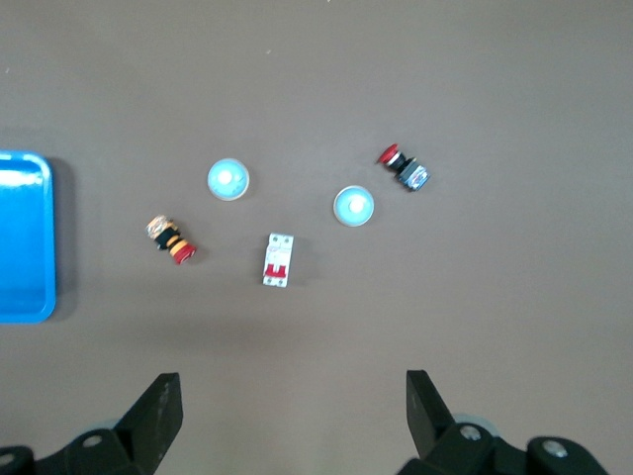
the point at (378, 267) camera range (millimetres): 633
estimated 3D distance, the point at (433, 71) to the point at (378, 267) (millimetres): 330
the point at (118, 119) ↔ the point at (97, 267) distance (millimetres): 240
the point at (125, 140) to the point at (339, 175) dist (millimetres): 346
the point at (339, 175) depth (from camera) (millimetres): 621
camera-to-point at (97, 267) distance (millimetres): 615
